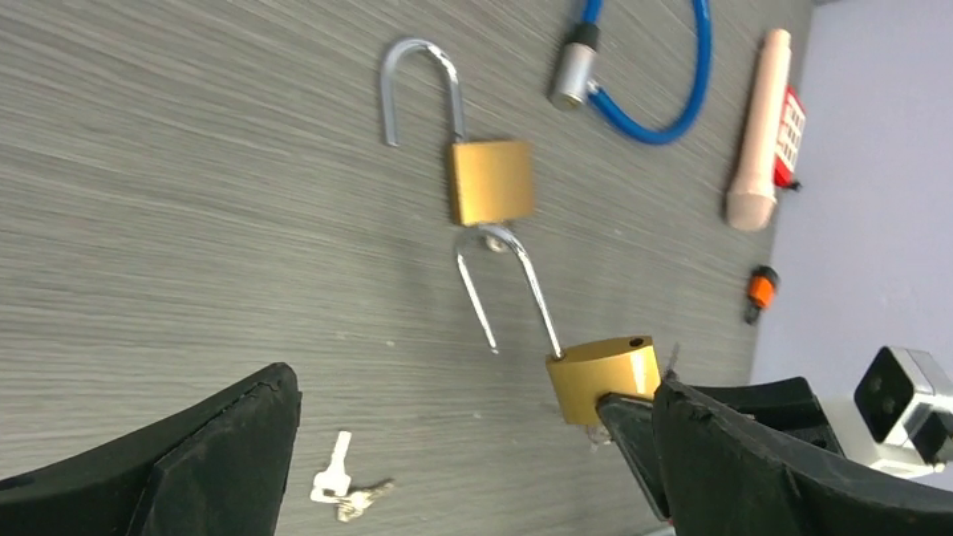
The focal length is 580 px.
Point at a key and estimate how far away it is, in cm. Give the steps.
Position in the image: (329, 480)
Opposite edges: (327, 502), (341, 432)
Apparent span = √((341 − 327)² + (502 − 432)²) = 71 px
Physical span ≈ 4.1 cm
Distance from the camera = focal length × physical span ÷ apparent span = 580 × 4.1 ÷ 71 = 33.5 cm
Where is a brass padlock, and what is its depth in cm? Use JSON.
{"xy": [490, 165], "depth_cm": 36.5}
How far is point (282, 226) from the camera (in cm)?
29.1
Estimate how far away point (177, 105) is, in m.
0.251
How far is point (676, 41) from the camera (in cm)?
53.5
